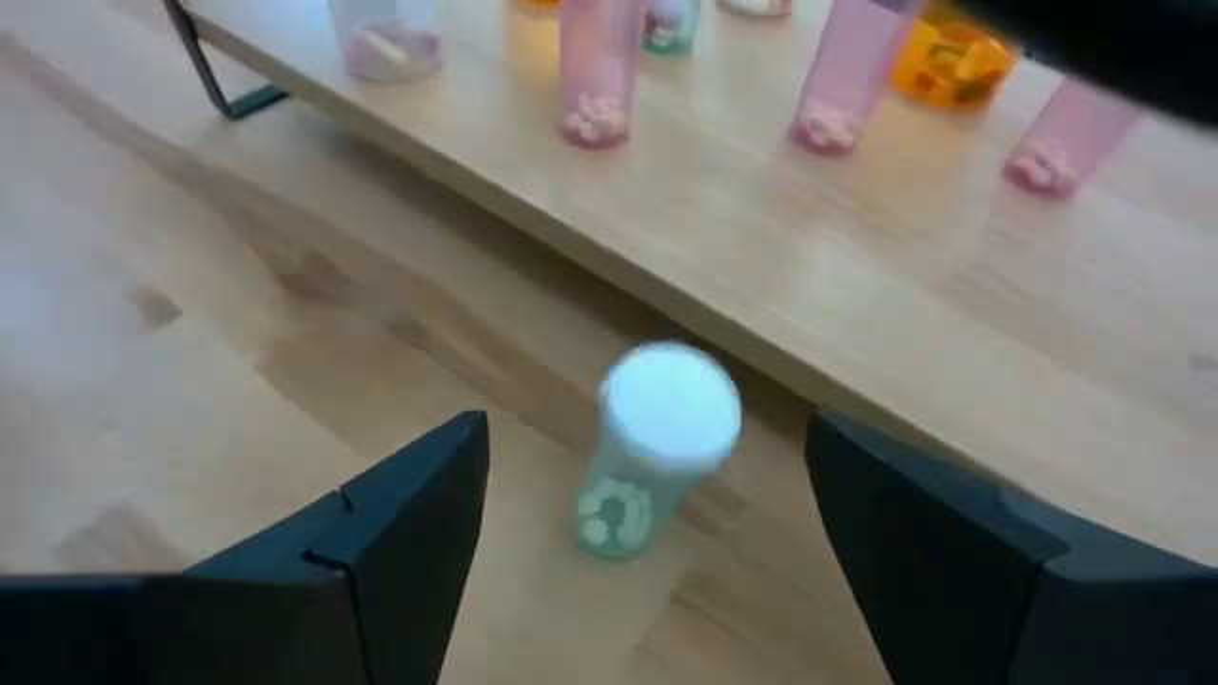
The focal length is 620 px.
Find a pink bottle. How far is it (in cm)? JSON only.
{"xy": [868, 56], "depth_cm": 17.4}
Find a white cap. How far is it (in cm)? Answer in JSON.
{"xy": [670, 398], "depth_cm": 12.1}
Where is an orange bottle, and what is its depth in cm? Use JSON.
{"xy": [958, 59], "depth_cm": 21.2}
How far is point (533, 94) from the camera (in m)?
0.21
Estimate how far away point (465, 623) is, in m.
0.15
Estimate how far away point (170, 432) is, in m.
0.17
